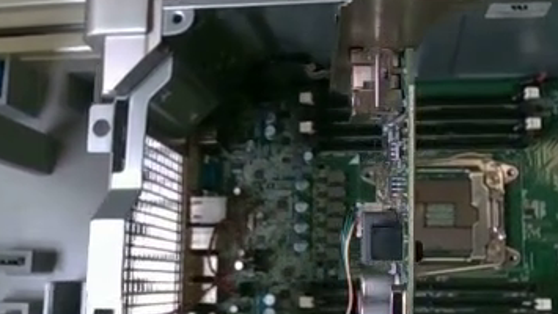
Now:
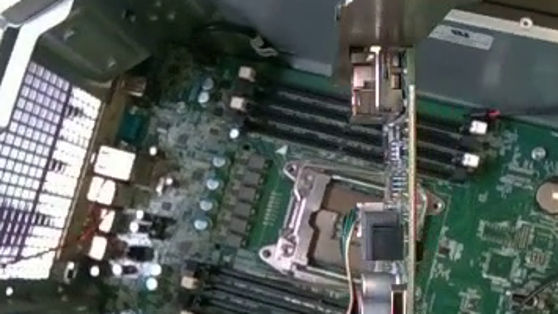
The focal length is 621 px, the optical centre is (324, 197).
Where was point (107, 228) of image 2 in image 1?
[212, 273]
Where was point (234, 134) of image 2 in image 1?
[308, 156]
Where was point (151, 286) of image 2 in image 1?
out of view
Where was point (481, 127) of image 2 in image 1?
[534, 92]
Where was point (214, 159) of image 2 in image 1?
[295, 184]
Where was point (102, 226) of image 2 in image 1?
[207, 273]
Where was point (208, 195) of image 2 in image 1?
[297, 218]
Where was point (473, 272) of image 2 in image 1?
out of view
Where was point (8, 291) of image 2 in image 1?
out of view
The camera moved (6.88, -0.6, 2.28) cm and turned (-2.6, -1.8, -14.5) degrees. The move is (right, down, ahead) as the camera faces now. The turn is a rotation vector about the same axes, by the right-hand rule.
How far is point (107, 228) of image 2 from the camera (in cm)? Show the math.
In image 1: (212, 273)
Lens distortion: small
With the camera's turn undone = (212, 273) rotated by (2.6, 1.8, 14.5) degrees = (220, 217)
Shift in x = 220 - 107 = 113 px
Pixels from centre = 220 - 324 = -104 px
Depth = (focal length × move right - pixels from centre × move ahead) / shift = (621 × 6.88 - (-104) × 2.28) / 113 = (4272.48 - (-237.12)) / 113 = 4509.6 / 113 = 39.9 cm
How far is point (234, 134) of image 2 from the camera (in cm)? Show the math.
In image 1: (308, 156)
Lens distortion: small
With the camera's turn undone = (308, 156) rotated by (2.6, 1.8, 14.5) degrees = (342, 128)
Shift in x = 342 - 234 = 108 px
Pixels from centre = 342 - 324 = 18 px
Depth = (focal length × move right - pixels from centre × move ahead) / shift = (621 × 6.88 - 18 × 2.28) / 108 = (4272.48 - 41.04) / 108 = 4231.44 / 108 = 39.2 cm
